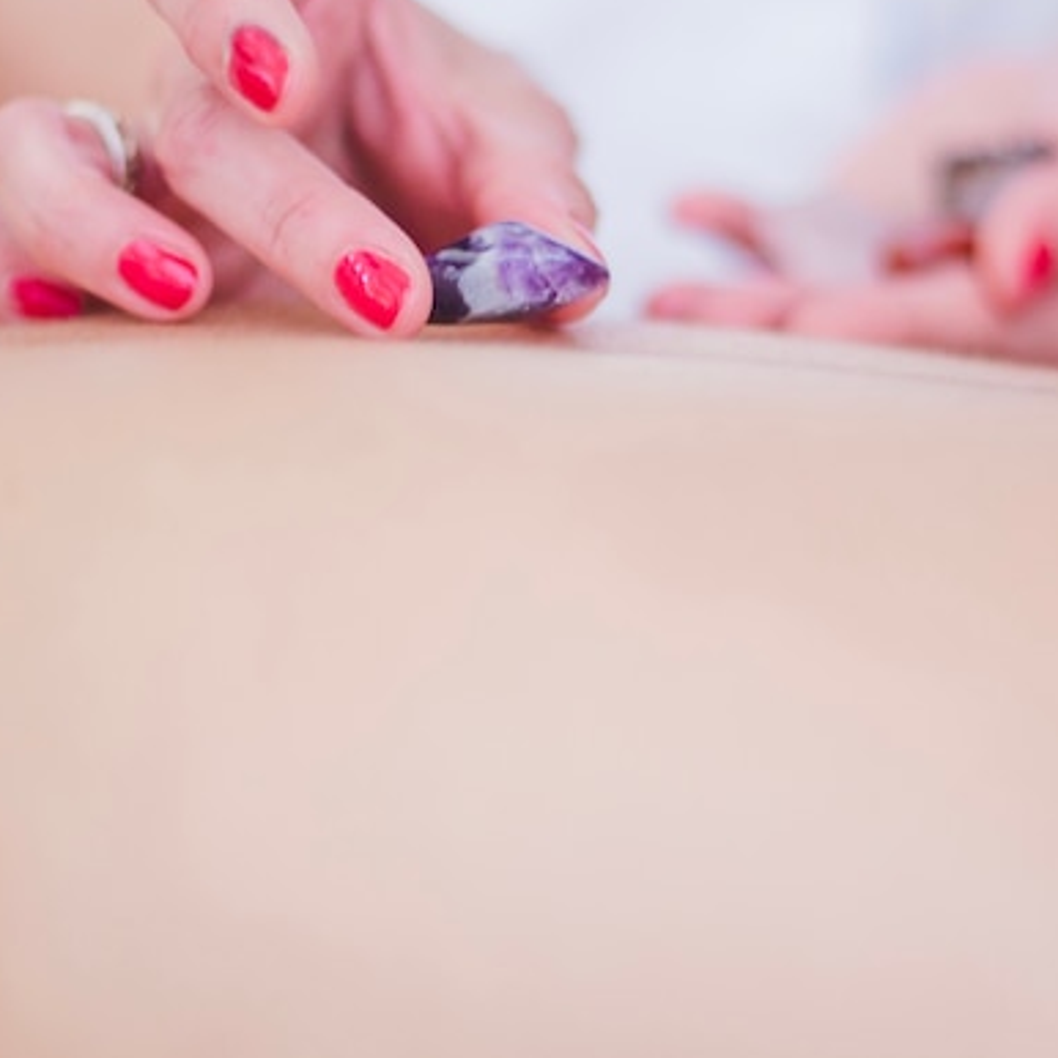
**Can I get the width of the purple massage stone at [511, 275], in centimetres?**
It's about 1.7 centimetres across.

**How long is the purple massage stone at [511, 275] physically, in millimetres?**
29 millimetres, roughly.

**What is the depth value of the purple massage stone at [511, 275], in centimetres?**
It's roughly 53.2 centimetres from the lens.

